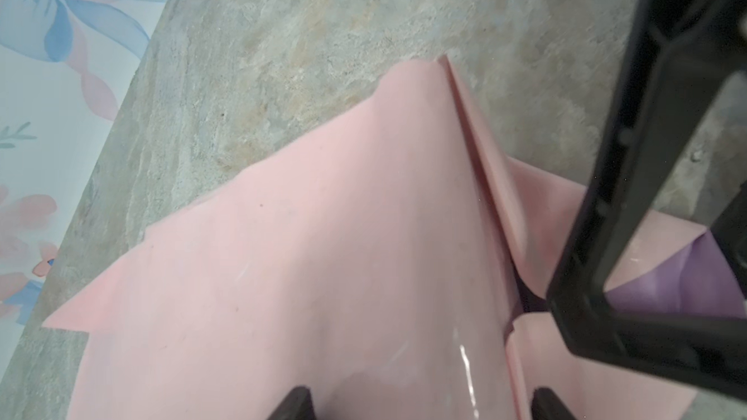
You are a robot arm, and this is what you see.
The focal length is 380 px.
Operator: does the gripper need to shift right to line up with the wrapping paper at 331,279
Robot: no
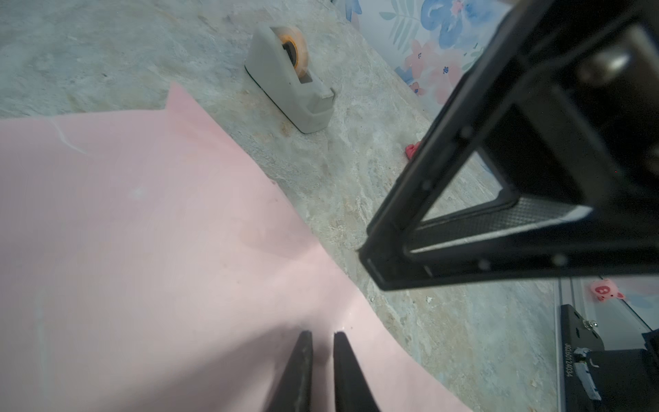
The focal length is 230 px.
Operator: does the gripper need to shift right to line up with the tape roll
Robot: no
